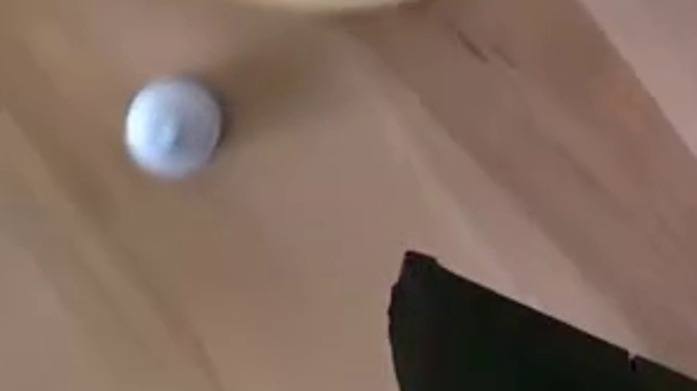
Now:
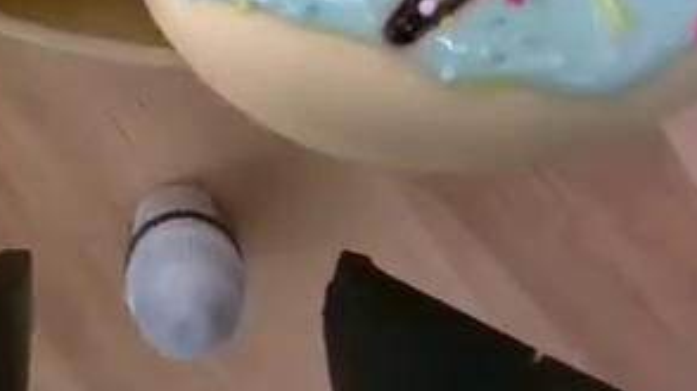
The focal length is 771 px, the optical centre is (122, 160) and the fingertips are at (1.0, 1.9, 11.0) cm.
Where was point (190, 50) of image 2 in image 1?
out of view
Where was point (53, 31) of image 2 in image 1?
out of view
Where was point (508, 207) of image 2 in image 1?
[466, 94]
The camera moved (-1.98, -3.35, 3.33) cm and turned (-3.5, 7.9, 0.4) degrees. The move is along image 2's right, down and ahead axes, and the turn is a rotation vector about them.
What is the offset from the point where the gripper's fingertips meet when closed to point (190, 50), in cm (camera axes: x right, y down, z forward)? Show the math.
In image 1: out of view, so can't triangulate
Depth ≈ 9.2 cm
Right of the camera = (x − centre x) × depth ÷ focal length = (190 − 122) × 9.2 ÷ 771 = 0.8 cm
Down from the camera = (y − centre y) × depth ÷ focal length = (50 − 160) × 9.2 ÷ 771 = -1.3 cm
From the fingertips = (right, down, depth) − fingertips = (0.8, -1.3, 9.2) − (1.0, 1.9, 11.0) = (-0.2, -3.2, -1.8) cm
Between the fingers? no
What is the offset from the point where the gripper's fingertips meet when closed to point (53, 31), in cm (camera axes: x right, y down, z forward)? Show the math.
In image 1: out of view, so can't triangulate
Depth ≈ 11.0 cm
Right of the camera = (x − centre x) × depth ÷ focal length = (53 − 122) × 11.0 ÷ 771 = -1.0 cm
Down from the camera = (y − centre y) × depth ÷ focal length = (31 − 160) × 11.0 ÷ 771 = -1.8 cm
From the fingertips = (right, down, depth) − fingertips = (-1.0, -1.8, 11.0) − (1.0, 1.9, 11.0) = (-2.0, -3.7, 0.0) cm
Between the fingers? no
